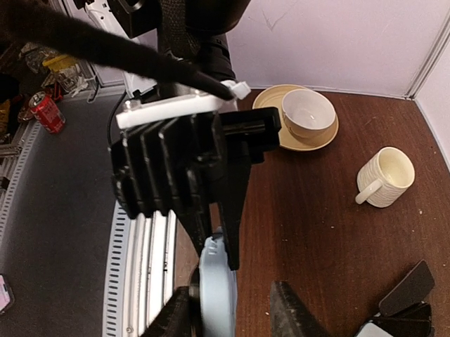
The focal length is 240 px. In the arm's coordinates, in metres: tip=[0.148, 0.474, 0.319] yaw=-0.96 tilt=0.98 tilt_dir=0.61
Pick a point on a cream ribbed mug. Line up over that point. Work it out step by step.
Cream ribbed mug: pixel (384, 178)
Going straight down, the gripper lands at: (232, 294)
Offset right in the image ≈ 0.274 m
Offset up in the image ≈ 0.171 m
Image right, in the arm's axes = (cos(yaw), sin(yaw)) = (cos(-0.96), sin(-0.96)) = (0.574, -0.819)
Image up, in the arm's axes = (-sin(yaw), cos(yaw)) = (0.819, 0.574)
Move = offset right × image right + offset up × image up = 0.274 × (0.574, -0.819) + 0.171 × (0.819, 0.574) = (0.297, -0.126) m
New position = tip + move = (0.148, 0.474) + (0.297, -0.126) = (0.445, 0.348) m
Distance to move = √(0.297² + (-0.126)²) = 0.323 m
Lined up before the move (within 0.02 m)? 0.323 ≥ 0.02, so no
